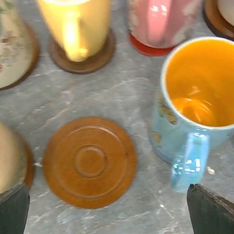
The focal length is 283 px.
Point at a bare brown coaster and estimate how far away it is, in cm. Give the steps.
Position in the image: (90, 163)
Endpoints: (43, 162), (137, 162)
Apparent size = 137 - 43 = 94 px
Actual size: about 10.8 cm
Distance = focal length * actual size / apparent size = 283 * 10.8 / 94 = 32.5 cm
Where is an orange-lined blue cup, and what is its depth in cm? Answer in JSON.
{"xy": [210, 91], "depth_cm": 30.9}
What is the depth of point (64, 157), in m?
0.331
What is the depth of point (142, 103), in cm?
35.5
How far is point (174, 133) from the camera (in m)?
0.253
